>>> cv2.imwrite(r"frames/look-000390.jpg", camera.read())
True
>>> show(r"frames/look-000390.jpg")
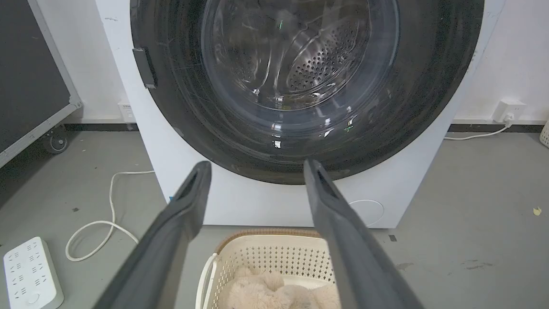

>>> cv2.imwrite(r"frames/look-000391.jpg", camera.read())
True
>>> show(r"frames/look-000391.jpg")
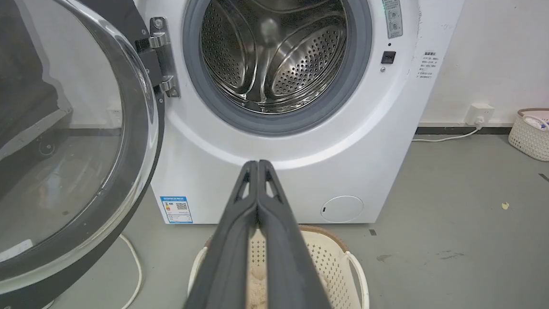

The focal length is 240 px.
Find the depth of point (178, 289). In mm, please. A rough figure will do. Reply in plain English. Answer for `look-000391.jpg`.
The camera is separated from point (178, 289) by 537 mm.

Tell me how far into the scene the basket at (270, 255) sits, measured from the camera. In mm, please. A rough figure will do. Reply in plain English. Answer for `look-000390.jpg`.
In camera coordinates, the basket at (270, 255) has a depth of 516 mm.

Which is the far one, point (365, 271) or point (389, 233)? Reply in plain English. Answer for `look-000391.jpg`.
As for point (365, 271) and point (389, 233), the farther away is point (389, 233).

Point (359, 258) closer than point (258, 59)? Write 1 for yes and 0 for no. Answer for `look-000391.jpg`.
1

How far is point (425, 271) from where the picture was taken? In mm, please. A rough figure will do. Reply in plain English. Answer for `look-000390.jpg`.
The distance between the lens and point (425, 271) is 575 mm.

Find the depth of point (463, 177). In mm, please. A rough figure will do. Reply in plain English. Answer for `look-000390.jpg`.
Point (463, 177) has a depth from the camera of 838 mm.

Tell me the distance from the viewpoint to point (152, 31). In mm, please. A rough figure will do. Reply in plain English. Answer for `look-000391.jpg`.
Along the camera's viewing axis, point (152, 31) is 384 mm out.

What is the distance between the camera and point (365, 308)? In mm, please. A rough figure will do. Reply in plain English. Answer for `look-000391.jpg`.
The depth at point (365, 308) is 374 mm.

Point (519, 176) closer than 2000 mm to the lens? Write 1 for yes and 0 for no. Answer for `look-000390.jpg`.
1

